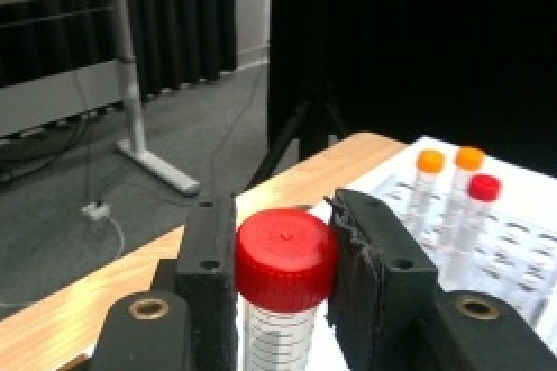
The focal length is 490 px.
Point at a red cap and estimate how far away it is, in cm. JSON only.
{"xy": [286, 243], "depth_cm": 8.7}
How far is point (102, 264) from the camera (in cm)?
143.5
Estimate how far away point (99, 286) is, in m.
0.465
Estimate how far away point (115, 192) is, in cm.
176.4
